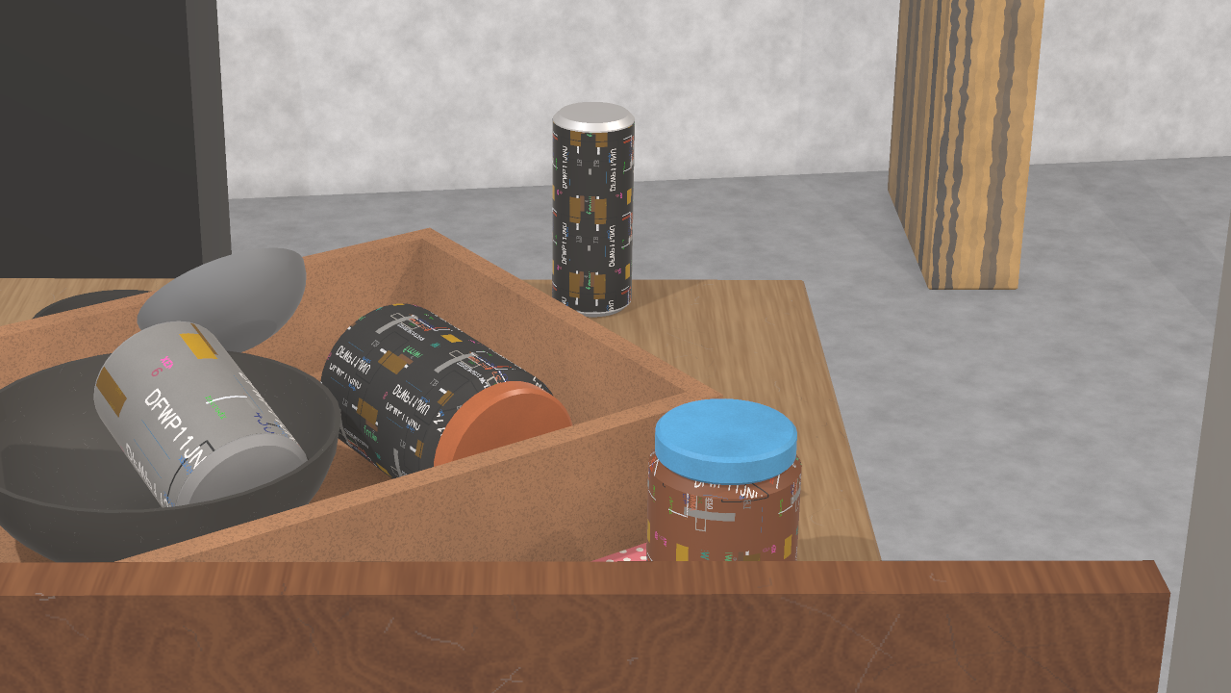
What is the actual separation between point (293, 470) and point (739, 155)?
340.1 centimetres

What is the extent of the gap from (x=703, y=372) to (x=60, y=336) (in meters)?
0.393

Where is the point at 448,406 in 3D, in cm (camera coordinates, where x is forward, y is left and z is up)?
(115.8, 8.7, -3.1)

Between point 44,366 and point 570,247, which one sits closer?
point 44,366

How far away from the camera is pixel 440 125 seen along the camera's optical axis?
4.331m

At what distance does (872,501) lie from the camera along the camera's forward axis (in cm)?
320.8

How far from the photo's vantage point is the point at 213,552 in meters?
1.028

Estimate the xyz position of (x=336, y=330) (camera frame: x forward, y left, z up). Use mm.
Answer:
(1377, 173, 10)

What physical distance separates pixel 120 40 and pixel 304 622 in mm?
2620

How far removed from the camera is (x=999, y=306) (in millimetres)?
3881

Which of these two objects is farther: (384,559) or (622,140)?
(622,140)

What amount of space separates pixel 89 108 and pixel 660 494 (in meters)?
2.286

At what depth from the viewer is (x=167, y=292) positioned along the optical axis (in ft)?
4.010

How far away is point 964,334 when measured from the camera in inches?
148.31

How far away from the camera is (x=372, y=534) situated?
3.543 ft

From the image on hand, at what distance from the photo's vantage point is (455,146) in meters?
4.354

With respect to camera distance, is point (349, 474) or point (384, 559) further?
point (349, 474)

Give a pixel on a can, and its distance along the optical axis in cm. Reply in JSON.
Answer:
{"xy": [592, 207], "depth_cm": 143.7}
